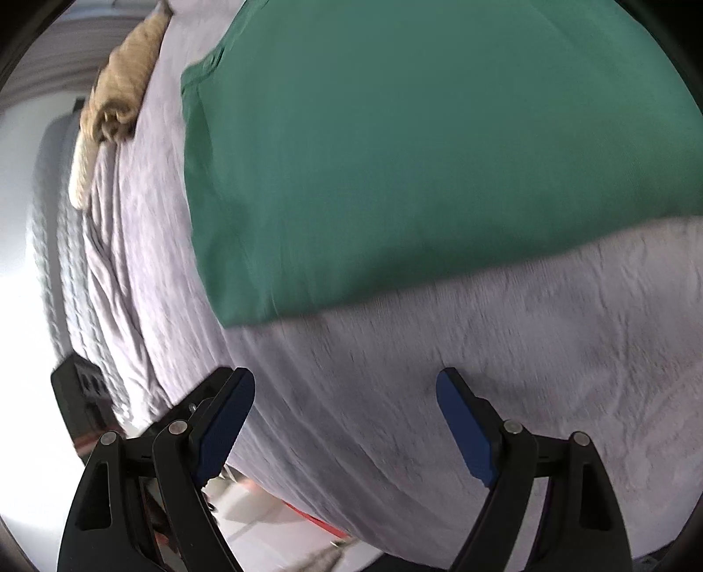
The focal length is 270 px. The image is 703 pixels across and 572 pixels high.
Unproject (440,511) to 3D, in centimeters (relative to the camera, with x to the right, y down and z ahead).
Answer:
(6.4, 14.5, 13.2)

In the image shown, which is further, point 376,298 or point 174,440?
point 376,298

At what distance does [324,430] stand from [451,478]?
99mm

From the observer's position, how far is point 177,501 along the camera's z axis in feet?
0.13

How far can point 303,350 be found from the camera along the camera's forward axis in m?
0.18

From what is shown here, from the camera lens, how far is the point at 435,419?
12.4cm

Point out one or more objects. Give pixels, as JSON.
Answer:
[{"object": "tan rolled cloth", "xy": [119, 88]}, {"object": "grey knitted blanket", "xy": [53, 264]}]

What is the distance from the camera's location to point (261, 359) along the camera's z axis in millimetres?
213

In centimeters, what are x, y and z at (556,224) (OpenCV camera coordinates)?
(8.0, -2.8, 7.8)

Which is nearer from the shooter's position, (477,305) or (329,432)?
(477,305)

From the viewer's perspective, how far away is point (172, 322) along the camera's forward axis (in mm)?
367

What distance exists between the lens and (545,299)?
8.6 centimetres

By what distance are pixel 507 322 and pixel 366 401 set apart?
0.09 metres

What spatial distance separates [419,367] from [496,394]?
0.04m

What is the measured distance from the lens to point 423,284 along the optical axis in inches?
4.78

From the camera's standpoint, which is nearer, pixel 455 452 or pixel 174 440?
pixel 174 440

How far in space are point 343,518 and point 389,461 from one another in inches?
4.71

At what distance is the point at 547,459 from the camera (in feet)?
0.18
